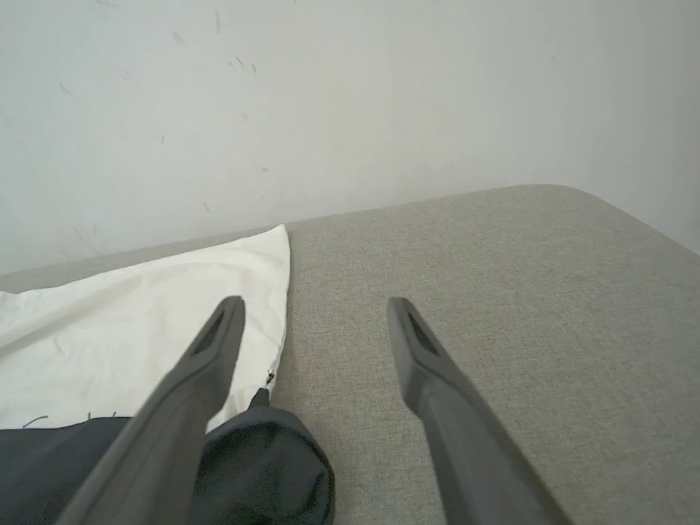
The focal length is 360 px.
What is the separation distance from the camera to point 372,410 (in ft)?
0.76

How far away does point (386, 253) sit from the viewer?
381 millimetres

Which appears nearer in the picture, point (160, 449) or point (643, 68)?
point (160, 449)

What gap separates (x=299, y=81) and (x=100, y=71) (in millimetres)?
305

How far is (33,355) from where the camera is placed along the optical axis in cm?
30.2

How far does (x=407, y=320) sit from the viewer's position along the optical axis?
0.10 m

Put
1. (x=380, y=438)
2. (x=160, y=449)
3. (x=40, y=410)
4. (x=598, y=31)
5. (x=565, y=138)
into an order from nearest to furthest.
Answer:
(x=160, y=449), (x=380, y=438), (x=40, y=410), (x=598, y=31), (x=565, y=138)

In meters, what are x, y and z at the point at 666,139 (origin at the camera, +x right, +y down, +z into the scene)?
(0.536, -0.209, 0.634)

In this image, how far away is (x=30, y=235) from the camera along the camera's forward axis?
2.113 ft

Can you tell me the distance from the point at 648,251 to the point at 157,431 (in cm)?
41.7

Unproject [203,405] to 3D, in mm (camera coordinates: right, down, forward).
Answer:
(-32, 31, 76)

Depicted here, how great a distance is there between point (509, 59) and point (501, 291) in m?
0.43

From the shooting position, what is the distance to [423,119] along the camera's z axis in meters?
0.59

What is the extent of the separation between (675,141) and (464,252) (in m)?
0.56

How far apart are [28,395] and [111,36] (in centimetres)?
50.2

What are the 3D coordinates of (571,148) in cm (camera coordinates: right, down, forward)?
(37.4, -19.4, 63.6)

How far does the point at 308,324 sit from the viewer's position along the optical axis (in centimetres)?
29.7

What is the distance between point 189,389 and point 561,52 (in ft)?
2.25

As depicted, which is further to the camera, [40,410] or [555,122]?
[555,122]

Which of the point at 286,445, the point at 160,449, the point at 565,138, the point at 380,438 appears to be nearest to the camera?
the point at 160,449

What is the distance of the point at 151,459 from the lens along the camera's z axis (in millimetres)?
58

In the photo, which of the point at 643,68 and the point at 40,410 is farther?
the point at 643,68

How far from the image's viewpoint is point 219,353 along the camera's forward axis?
0.08m
